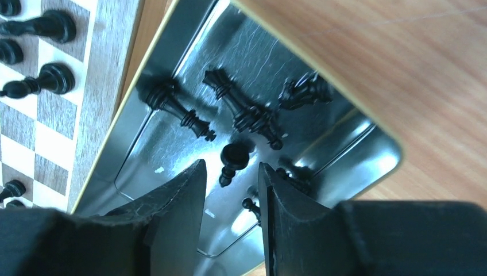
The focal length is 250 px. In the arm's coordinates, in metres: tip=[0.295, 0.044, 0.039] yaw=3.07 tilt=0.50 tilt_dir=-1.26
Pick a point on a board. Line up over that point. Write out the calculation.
Board: pixel (54, 126)
Spot straight below the gripper: (236, 155)
Gap right in the image ≈ -0.130 m
Gap up in the image ≈ 0.015 m
Image right, in the arm's axes = (cos(yaw), sin(yaw)) = (cos(3.07), sin(3.07)) = (-0.997, 0.072)
Image up, in the arm's axes = (-sin(yaw), cos(yaw)) = (-0.072, -0.997)
Move = gap right × image right + gap up × image up = -0.130 × (-0.997, 0.072) + 0.015 × (-0.072, -0.997) = (0.129, -0.024) m
Goal = tip + move = (0.295, 0.044) + (0.129, -0.024) = (0.424, 0.020) m
Length of the move = √(0.129² + (-0.024)²) = 0.131 m
Lined up before moving (within 0.02 m)? 0.131 ≥ 0.02, so no
